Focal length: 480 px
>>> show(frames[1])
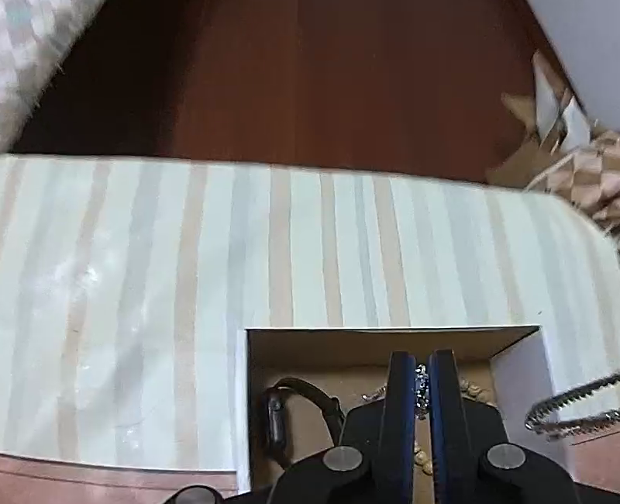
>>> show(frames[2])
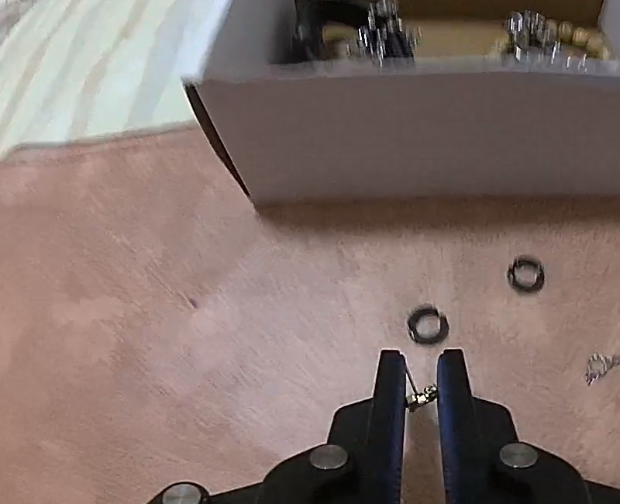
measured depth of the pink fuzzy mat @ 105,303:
18.8 centimetres
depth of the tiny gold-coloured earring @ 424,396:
14.8 centimetres
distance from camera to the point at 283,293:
17.4 centimetres
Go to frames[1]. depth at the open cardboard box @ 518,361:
27.9 centimetres
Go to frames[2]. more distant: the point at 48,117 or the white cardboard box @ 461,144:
the point at 48,117
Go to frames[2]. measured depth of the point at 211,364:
16.8 centimetres
